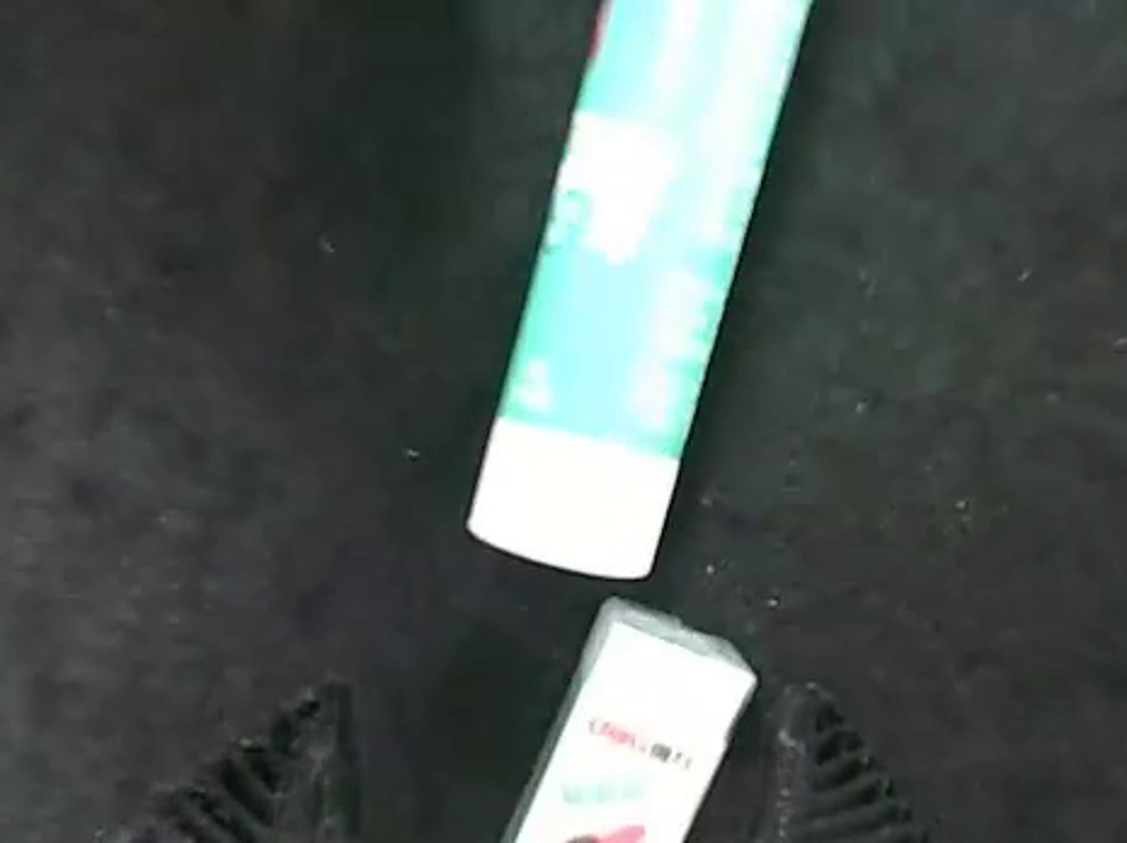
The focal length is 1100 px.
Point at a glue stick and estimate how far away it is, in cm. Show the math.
Location: (689, 73)
Endpoints: (544, 245), (729, 296)
Apparent size = sqrt((729 - 544)**2 + (296 - 245)**2) = 192 px
Actual size ~ 2.0 cm
Distance from the camera = focal length * actual size / apparent size = 1100 * 2.0 / 192 = 11.5 cm
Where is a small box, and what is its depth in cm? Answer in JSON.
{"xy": [658, 691], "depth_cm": 12.1}
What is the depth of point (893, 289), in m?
0.123
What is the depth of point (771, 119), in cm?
11.3
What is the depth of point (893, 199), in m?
0.122
